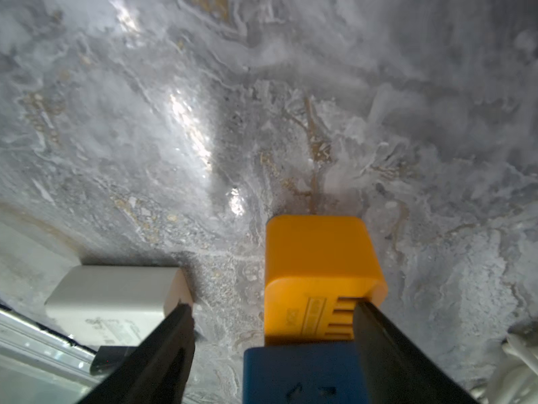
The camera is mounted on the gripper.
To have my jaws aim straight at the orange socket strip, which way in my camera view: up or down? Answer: up
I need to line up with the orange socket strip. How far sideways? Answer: right 1.7 centimetres
